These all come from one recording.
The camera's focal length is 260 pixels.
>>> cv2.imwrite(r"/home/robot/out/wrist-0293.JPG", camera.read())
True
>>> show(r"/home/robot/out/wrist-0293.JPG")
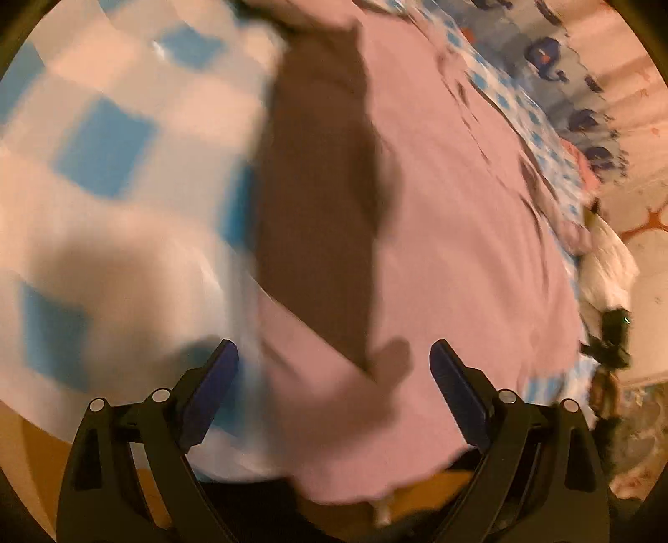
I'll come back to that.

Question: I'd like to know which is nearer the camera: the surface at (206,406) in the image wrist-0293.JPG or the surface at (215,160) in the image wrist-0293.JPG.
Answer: The surface at (206,406) in the image wrist-0293.JPG

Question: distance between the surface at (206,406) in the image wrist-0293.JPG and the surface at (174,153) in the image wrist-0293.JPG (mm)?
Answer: 110 mm

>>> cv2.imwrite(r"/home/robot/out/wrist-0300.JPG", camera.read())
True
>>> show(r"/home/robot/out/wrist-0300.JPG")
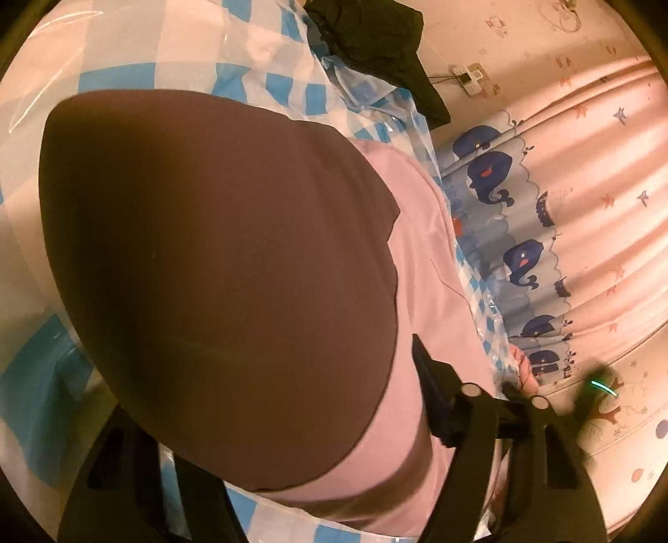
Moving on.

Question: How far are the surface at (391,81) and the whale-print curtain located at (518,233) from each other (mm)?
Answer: 829 mm

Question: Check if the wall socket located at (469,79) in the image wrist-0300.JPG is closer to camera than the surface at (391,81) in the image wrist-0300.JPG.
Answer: No

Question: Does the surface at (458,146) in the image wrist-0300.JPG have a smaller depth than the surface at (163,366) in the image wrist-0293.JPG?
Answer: No

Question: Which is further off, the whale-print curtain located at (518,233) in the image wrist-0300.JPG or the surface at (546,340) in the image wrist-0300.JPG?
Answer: The surface at (546,340) in the image wrist-0300.JPG

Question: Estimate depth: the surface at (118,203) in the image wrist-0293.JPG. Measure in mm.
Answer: 77 mm

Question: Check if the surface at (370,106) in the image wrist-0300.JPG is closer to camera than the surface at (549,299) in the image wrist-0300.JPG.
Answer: Yes

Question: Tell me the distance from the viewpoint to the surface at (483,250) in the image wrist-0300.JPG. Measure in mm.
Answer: 1012 mm

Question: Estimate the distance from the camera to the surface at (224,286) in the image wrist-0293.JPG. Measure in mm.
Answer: 105 mm

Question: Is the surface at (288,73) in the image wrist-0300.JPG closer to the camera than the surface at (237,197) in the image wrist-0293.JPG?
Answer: No

